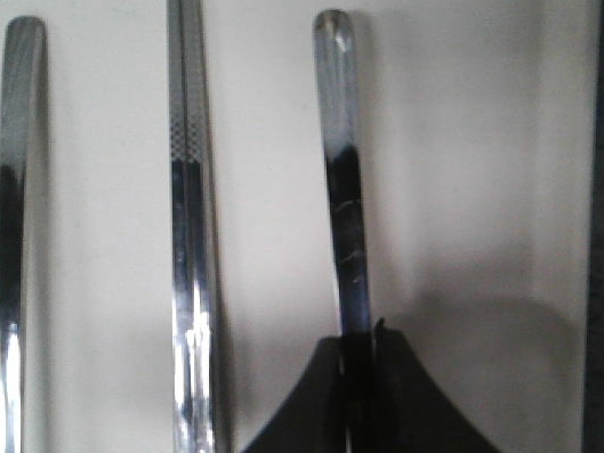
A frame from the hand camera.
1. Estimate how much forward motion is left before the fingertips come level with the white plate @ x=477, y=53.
~36 millimetres
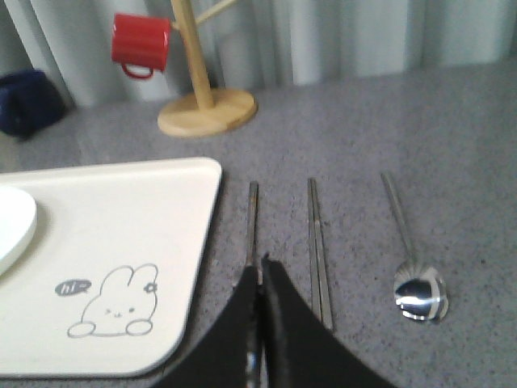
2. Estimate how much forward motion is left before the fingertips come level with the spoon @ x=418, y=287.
~154 millimetres
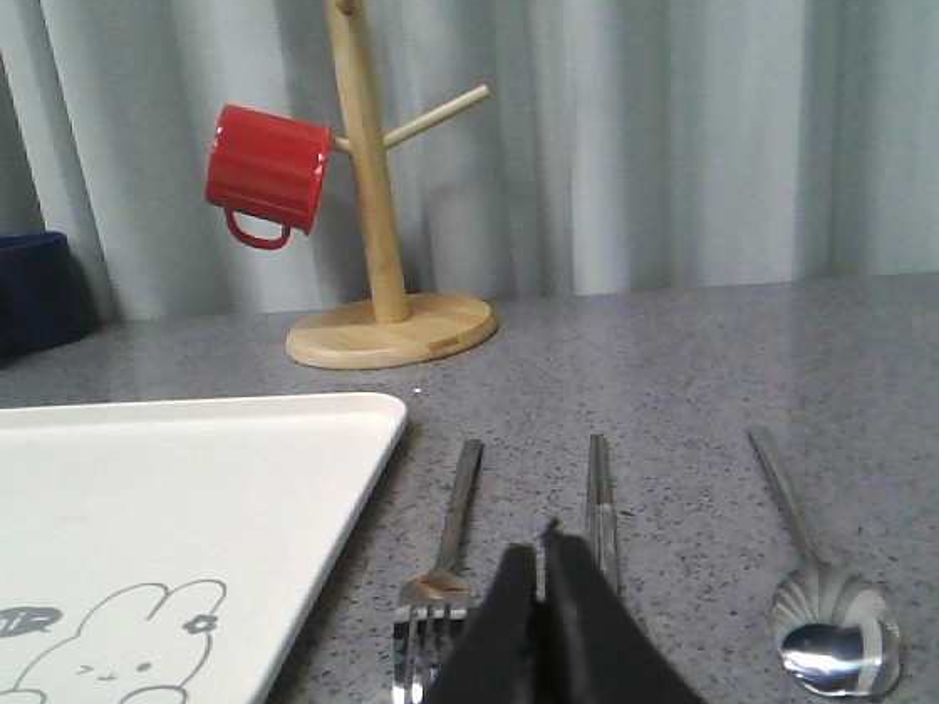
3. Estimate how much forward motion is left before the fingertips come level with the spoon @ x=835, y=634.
~111 millimetres
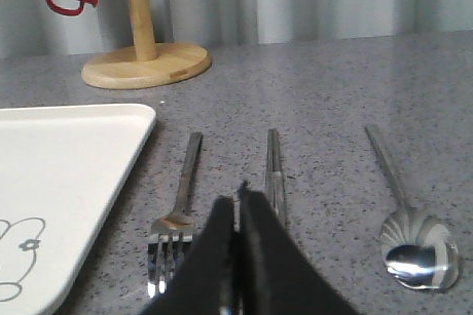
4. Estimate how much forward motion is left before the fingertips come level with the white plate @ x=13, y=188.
~211 millimetres
